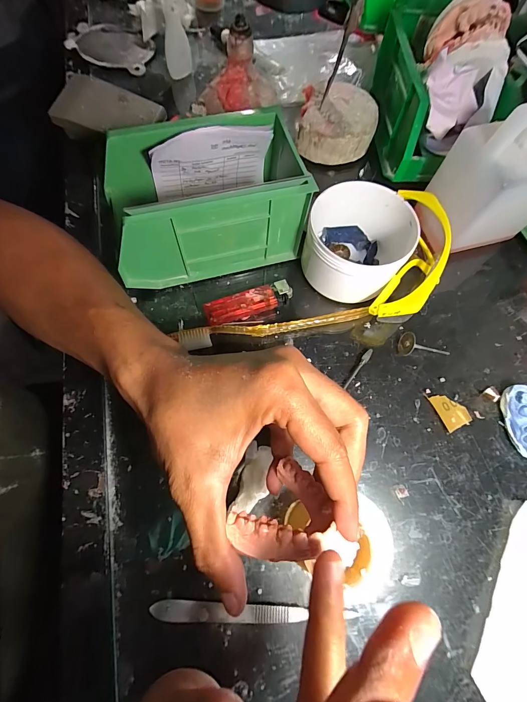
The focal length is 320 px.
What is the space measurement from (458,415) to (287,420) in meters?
0.20

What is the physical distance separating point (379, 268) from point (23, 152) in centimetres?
83.7

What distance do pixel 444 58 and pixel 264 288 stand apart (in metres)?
0.25

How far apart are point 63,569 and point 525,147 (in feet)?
1.54

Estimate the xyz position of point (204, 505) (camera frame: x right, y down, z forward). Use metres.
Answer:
(-0.028, 0.073, 0.152)

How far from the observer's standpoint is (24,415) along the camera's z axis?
10.53 inches

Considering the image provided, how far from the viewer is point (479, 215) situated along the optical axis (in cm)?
28.0

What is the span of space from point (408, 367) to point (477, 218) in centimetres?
14.4

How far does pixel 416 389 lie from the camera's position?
0.933 feet

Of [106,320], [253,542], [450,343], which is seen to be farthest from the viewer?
[450,343]

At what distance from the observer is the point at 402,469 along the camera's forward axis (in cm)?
26.0

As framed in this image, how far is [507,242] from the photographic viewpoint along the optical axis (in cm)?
34.3

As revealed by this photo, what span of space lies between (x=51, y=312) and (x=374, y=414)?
259mm

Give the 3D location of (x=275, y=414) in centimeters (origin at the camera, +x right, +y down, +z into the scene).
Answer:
(0.6, 3.0, 15.2)

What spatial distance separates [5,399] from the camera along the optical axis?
0.25 metres

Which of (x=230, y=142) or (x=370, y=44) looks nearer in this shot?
(x=230, y=142)

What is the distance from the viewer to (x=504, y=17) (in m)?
0.28

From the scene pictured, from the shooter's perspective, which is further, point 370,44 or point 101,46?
point 101,46

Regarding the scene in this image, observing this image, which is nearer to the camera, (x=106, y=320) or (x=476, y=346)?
(x=106, y=320)

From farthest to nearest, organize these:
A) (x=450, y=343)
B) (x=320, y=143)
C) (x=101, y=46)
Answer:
(x=101, y=46) > (x=320, y=143) > (x=450, y=343)

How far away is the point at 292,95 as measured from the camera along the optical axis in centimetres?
39.1

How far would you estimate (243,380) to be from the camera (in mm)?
157

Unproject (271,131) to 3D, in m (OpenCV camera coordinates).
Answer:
(0.007, -0.184, 0.269)
